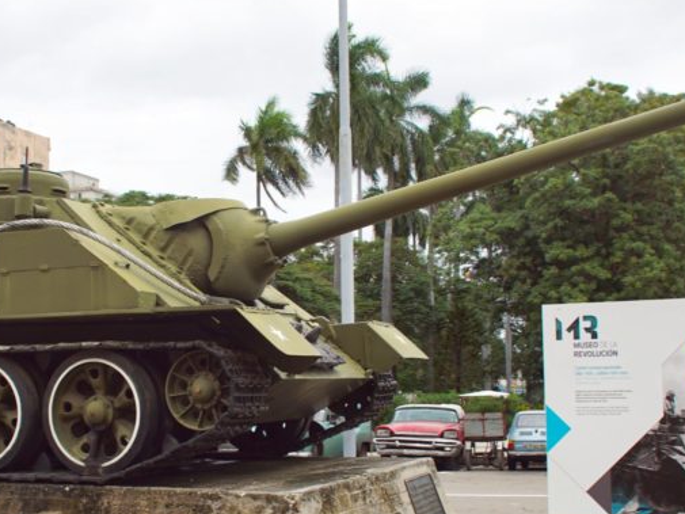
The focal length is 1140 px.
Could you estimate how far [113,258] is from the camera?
27.6 feet

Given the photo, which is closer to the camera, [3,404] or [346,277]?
[3,404]

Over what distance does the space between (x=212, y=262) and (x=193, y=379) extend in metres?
1.37

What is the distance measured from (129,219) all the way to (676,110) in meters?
4.33

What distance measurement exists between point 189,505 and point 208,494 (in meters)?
0.15

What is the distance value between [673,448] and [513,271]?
24.1m

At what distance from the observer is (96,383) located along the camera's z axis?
324 inches

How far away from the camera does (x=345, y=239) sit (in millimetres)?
18256

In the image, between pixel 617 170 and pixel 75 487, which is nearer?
pixel 75 487

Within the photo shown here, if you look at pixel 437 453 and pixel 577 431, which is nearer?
pixel 577 431

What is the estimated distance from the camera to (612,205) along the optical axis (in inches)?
1170

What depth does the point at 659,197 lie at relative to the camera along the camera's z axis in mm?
29901

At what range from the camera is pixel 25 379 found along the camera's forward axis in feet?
27.4

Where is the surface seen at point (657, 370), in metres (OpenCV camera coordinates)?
(2.02, 0.74, 7.59)

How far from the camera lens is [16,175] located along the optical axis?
363 inches

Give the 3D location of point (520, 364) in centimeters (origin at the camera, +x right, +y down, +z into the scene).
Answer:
(544, 333, 3578)

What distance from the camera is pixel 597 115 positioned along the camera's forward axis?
30.6m

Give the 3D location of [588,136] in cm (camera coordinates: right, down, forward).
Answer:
(170, -84, 825)

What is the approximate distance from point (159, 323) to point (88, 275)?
0.69 meters

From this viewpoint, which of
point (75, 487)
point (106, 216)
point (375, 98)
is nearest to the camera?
point (75, 487)

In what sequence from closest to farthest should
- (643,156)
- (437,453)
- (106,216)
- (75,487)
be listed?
(75,487) → (106,216) → (437,453) → (643,156)

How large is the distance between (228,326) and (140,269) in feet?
3.33

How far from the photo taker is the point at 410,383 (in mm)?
48648
